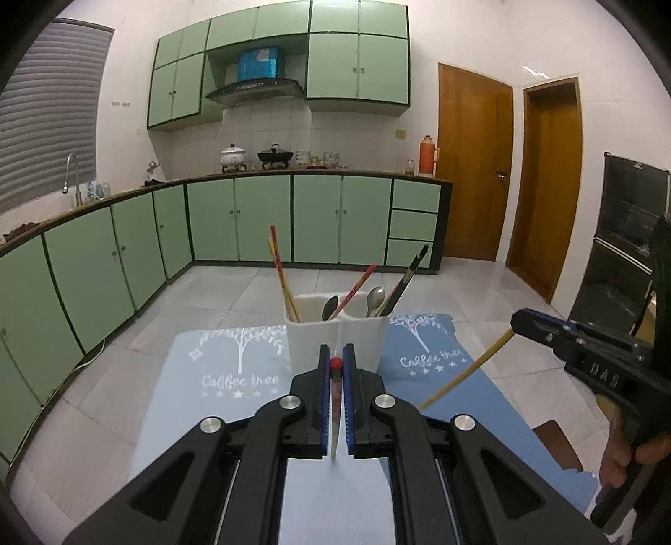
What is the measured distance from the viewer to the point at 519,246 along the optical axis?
2.262 metres

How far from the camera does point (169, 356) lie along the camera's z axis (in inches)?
15.87

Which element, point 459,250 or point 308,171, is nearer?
point 308,171

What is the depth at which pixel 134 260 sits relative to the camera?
126.2 centimetres

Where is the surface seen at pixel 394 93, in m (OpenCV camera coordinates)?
(0.440, -1.434, 1.498)

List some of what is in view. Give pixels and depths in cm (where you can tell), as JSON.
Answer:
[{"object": "spoon", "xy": [329, 307], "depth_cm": 36.7}, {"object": "darker blue mat", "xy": [436, 365], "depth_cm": 42.8}, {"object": "light blue mat", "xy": [201, 403], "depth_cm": 32.6}, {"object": "tiled floor", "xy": [252, 289], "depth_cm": 173.3}, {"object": "red chopstick", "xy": [336, 377]}, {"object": "white utensil holder", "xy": [336, 331], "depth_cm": 34.8}]

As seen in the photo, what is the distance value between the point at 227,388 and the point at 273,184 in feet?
5.620

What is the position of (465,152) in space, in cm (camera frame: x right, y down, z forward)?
(127.1, -129.4, 204.0)

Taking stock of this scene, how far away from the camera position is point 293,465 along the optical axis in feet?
0.842

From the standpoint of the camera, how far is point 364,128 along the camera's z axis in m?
2.017

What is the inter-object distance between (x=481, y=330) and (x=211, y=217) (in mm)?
2153

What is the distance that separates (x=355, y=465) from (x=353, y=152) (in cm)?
235.2

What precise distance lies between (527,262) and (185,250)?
3355 mm

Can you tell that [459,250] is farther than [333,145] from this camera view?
Yes

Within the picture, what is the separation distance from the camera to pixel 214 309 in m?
1.481

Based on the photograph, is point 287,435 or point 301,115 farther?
point 301,115

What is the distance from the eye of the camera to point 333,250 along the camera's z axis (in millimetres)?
2000

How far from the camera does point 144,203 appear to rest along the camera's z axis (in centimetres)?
131.4
